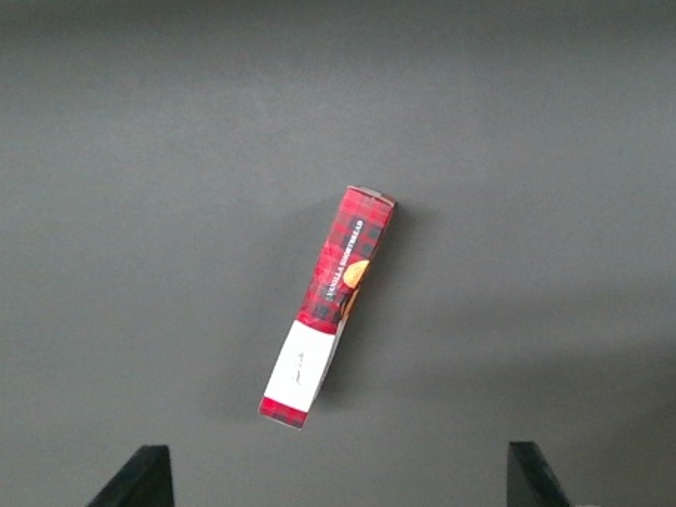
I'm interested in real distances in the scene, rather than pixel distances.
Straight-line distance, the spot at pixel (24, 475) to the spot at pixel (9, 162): thirteen inches.
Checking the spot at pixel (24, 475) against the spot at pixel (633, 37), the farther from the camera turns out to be the spot at pixel (24, 475).
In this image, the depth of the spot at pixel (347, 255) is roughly nineteen inches.
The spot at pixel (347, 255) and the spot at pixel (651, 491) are sixteen inches apart.
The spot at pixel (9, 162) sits twenty-three inches from the camera.
